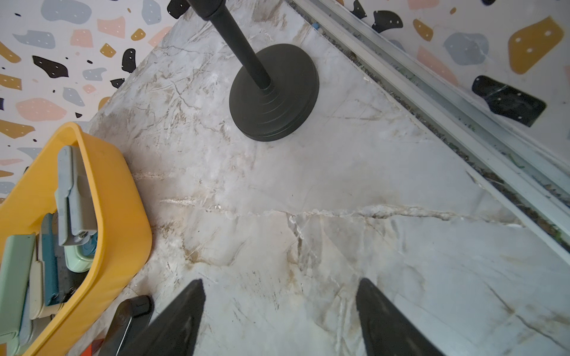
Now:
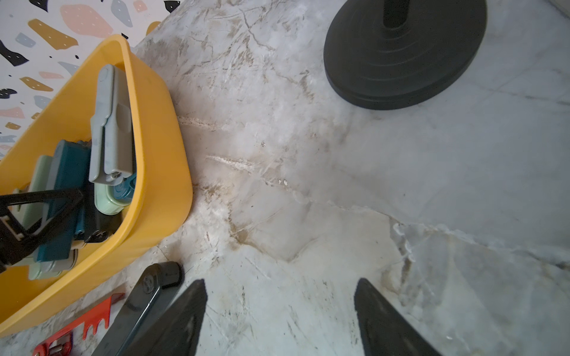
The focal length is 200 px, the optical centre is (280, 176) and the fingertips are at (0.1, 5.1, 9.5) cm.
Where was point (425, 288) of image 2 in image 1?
[312, 254]
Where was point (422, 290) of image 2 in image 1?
[310, 256]
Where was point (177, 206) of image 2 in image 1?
[138, 247]
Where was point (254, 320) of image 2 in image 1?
[211, 319]
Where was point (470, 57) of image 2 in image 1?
[311, 98]
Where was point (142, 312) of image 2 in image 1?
[121, 340]
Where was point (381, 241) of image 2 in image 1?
[284, 231]
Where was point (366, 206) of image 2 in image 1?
[271, 209]
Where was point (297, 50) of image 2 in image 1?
[215, 107]
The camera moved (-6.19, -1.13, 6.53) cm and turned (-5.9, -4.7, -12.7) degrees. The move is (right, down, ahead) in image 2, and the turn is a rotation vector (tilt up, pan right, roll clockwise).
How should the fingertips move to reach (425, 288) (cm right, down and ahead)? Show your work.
Same point in image 1: (312, 254)
Lens distortion: small
Corrected for the turn = (312, 254) rotated by (5.9, 4.7, 12.7) degrees = (312, 239)
Parallax in x = 312 - 425 = -113 px
Pixels from centre = 312 - 280 = 32 px
Depth = (focal length * move right - pixels from centre * move ahead) / parallax = (200 * (-6.19) - 32 * 6.53) / (-113) = (-1238 - 208.96) / (-113) = -1446.96 / (-113) = 12.8 cm
Right of the camera ≈ 9.3 cm
Down from the camera ≈ 6.7 cm
From the fingertips = (right, down, depth) - fingertips = (9.3, 6.7, 12.8) - (0.1, 5.1, 9.5) = (9.2, 1.6, 3.3) cm
If I closed now, would that point be between the fingertips? no
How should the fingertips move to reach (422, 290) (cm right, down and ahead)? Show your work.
Same point in image 1: (310, 256)
Lens distortion: small
Corrected for the turn = (310, 256) rotated by (5.9, 4.7, 12.7) degrees = (310, 240)
Parallax in x = 310 - 422 = -112 px
Pixels from centre = 310 - 280 = 30 px
Depth = (focal length * move right - pixels from centre * move ahead) / parallax = (200 * (-6.19) - 30 * 6.53) / (-112) = (-1238 - 195.9) / (-112) = -1433.9 / (-112) = 12.8 cm
Right of the camera ≈ 9.1 cm
Down from the camera ≈ 6.8 cm
From the fingertips = (right, down, depth) - fingertips = (9.1, 6.8, 12.8) - (0.1, 5.1, 9.5) = (9.0, 1.7, 3.3) cm
If I closed now, would that point be between the fingertips? no
